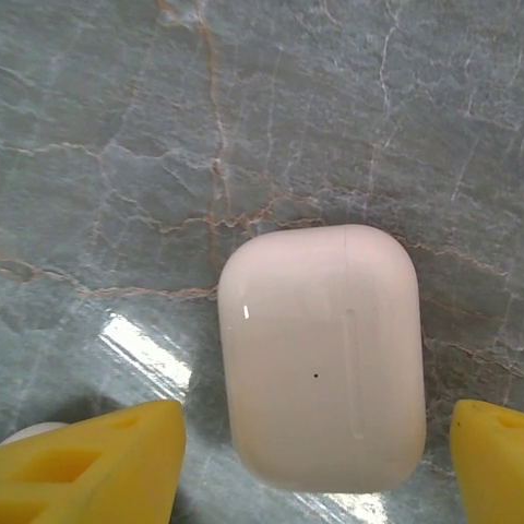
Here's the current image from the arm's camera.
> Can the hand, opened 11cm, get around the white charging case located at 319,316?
yes
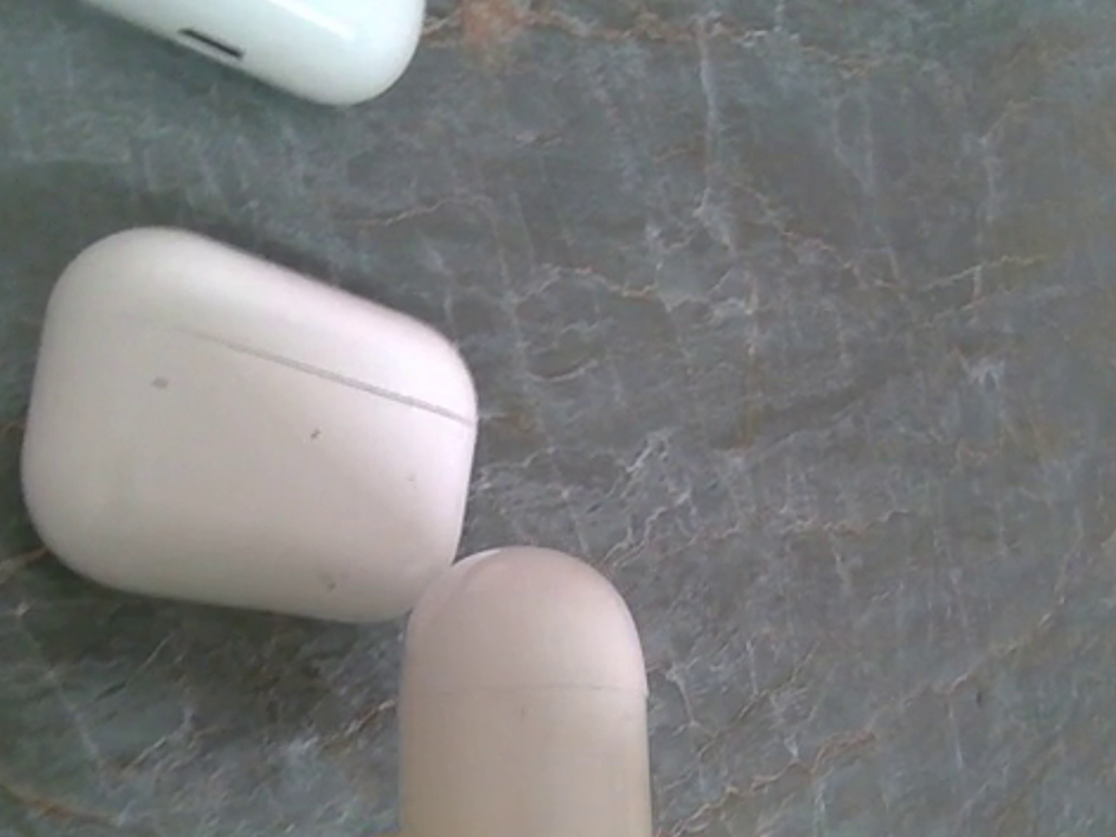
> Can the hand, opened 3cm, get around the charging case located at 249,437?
no
